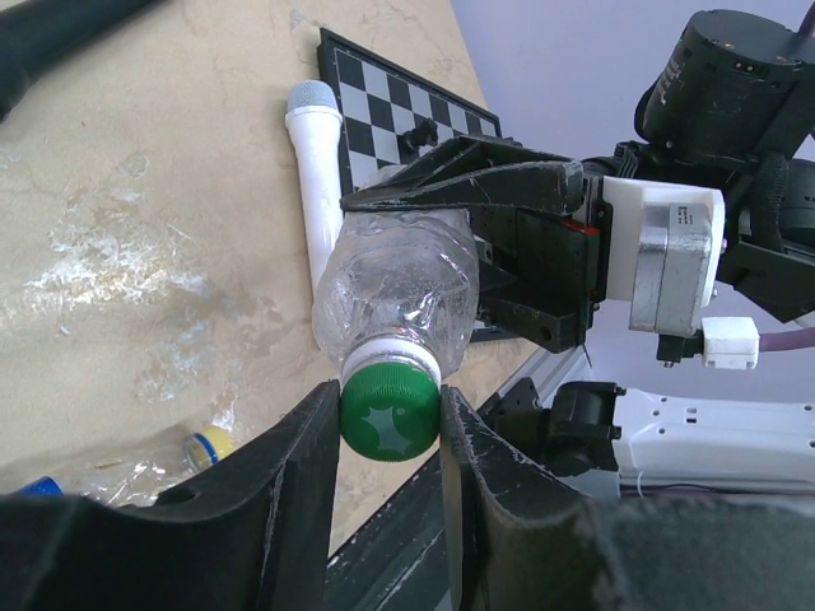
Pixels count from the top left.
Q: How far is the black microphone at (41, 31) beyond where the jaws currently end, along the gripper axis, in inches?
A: 9.0
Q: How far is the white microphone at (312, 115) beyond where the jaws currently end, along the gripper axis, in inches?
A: 12.6
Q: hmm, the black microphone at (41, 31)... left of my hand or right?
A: left
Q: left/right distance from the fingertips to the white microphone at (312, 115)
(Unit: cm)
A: left 7.6
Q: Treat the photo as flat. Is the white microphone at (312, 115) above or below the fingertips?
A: above
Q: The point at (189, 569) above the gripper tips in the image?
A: no
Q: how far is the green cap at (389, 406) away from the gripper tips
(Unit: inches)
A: 0.5
